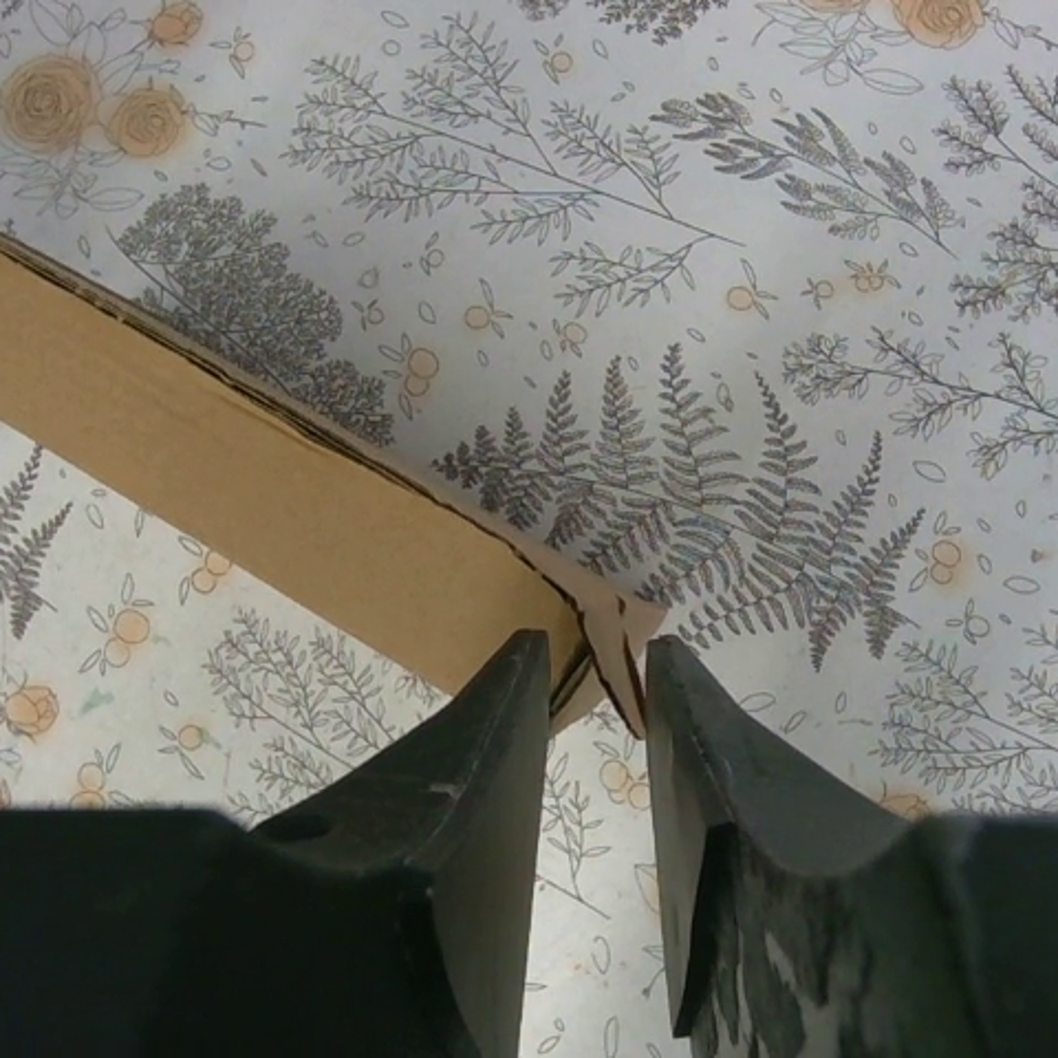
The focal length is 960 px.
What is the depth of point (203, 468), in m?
0.182
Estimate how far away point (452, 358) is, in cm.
32.2
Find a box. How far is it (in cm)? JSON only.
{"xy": [400, 563], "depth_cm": 17.4}
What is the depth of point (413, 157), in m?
0.333
